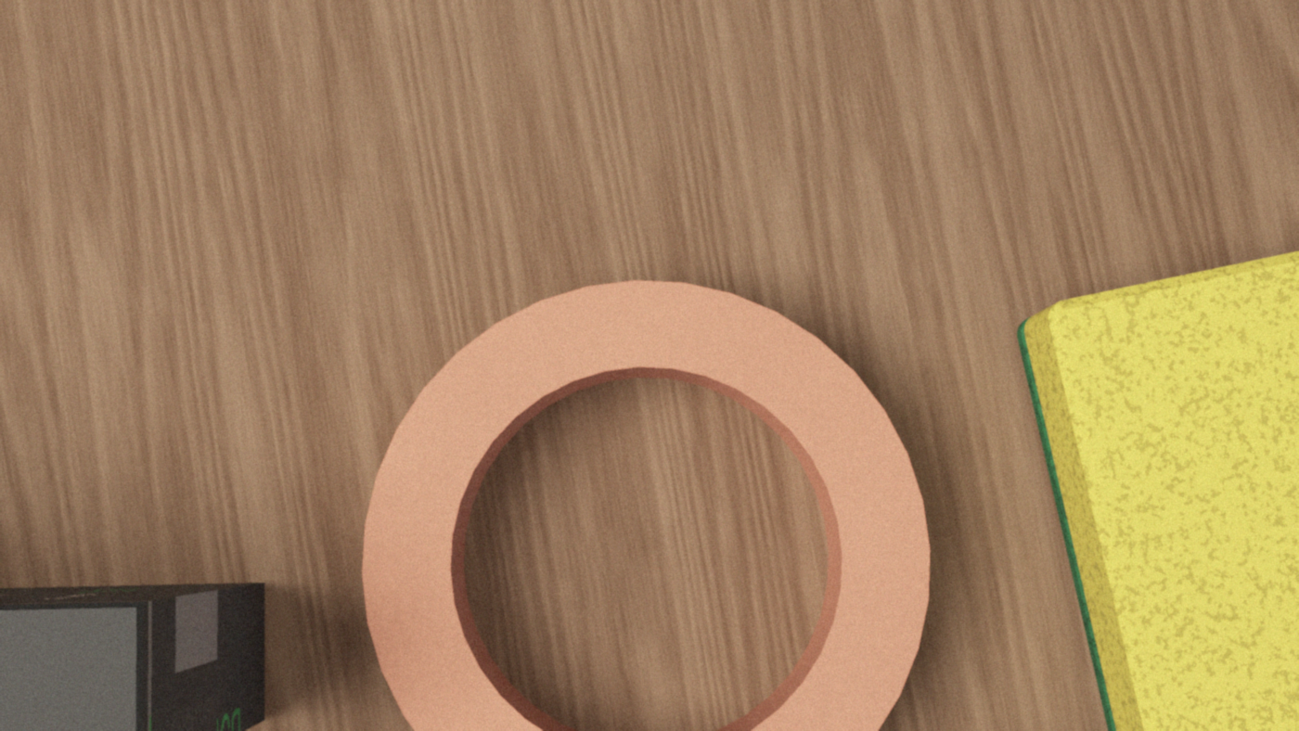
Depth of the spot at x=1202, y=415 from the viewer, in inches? 12.6 inches
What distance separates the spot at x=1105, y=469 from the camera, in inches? 12.6 inches
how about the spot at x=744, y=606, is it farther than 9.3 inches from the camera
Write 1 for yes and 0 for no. 1
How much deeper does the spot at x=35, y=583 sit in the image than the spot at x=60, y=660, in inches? 3.4 inches
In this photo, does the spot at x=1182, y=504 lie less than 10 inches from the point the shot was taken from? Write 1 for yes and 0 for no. 0
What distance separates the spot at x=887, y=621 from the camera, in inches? 12.7 inches
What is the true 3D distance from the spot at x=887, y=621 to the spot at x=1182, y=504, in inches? 2.4 inches
